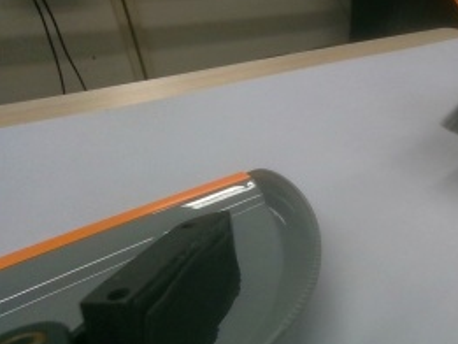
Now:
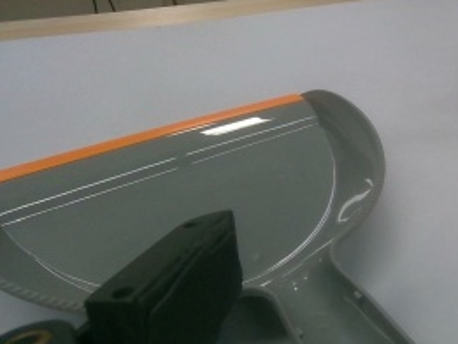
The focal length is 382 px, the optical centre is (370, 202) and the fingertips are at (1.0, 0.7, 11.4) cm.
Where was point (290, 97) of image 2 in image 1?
[237, 175]
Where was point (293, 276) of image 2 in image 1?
out of view
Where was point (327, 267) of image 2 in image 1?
out of view
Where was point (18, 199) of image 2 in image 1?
out of view
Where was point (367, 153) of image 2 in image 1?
[307, 235]
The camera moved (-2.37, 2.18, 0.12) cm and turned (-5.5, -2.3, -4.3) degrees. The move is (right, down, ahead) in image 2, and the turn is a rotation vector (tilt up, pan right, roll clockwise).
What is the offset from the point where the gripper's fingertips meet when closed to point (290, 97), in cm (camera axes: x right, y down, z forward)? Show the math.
Match in image 1: (237, 175)
Lens distortion: small
Corrected for the turn = (237, 175) rotated by (5.5, 2.3, 4.3) degrees = (256, 129)
Disparity in x = 256 - 290 = -34 px
Pixels from centre = 256 - 370 = -114 px
Depth = (focal length * move right - pixels from centre * move ahead) / disparity = (382 * (-2.37) - (-114) * 0.12) / (-34) = (-905.34 - (-13.68)) / (-34) = -891.66 / (-34) = 26.2 cm
Right of the camera = (x - centre x) * depth / focal length = (290 - 370) * 26.2 / 382 = -5.5 cm
Down from the camera = (y - centre y) * depth / focal length = (97 - 202) * 26.2 / 382 = -7.2 cm
From the fingertips = (right, down, depth) - fingertips = (-5.5, -7.2, 26.2) - (1.0, 0.7, 11.4) = (-6.5, -7.9, 14.8) cm
Is that point where the fingertips would close? no
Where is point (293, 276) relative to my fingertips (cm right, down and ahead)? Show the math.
Match in image 1: out of view, so can't triangulate
Depth by eye ~ 12.9 cm
Right of the camera = (x - centre x) * depth / focal length = (293 - 370) * 12.9 / 382 = -2.6 cm
Down from the camera = (y - centre y) * depth / focal length = (276 - 202) * 12.9 / 382 = 2.5 cm
From the fingertips = (right, down, depth) - fingertips = (-2.6, 2.5, 12.9) - (1.0, 0.7, 11.4) = (-3.6, 1.8, 1.5) cm
Is that point where the fingertips would close? no
